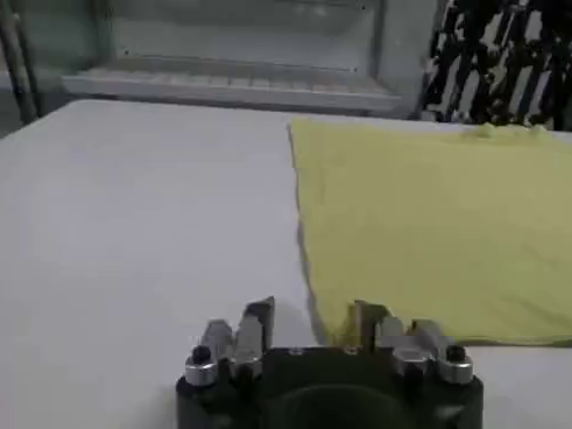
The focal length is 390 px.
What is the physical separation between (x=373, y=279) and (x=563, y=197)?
0.29m

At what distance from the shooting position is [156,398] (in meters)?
0.18

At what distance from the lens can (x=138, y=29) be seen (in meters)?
1.27

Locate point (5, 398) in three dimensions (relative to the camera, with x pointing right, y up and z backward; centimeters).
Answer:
(-12.8, -8.4, -17.5)

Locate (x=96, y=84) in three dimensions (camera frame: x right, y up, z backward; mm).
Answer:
(-492, 336, -1007)

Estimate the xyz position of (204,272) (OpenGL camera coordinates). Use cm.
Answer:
(-5.6, -4.0, -26.4)

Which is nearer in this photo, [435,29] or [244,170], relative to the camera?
[244,170]

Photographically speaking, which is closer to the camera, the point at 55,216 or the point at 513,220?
the point at 55,216

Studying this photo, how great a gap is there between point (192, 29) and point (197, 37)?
2.8 cm

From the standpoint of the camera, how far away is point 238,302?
24.1cm

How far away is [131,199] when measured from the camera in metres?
0.34

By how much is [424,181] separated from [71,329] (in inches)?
14.21

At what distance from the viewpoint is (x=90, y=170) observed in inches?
15.32

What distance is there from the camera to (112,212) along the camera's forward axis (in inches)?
12.68

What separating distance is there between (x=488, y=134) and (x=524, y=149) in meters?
0.06

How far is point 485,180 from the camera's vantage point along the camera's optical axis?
0.44 metres

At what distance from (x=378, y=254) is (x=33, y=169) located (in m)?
0.34

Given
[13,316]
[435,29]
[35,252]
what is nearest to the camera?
[13,316]

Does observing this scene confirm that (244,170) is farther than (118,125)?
No

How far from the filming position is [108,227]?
0.992 feet

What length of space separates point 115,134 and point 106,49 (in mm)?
983

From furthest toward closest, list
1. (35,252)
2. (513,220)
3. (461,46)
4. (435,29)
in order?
(461,46), (435,29), (513,220), (35,252)

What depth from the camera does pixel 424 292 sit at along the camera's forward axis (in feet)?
0.85
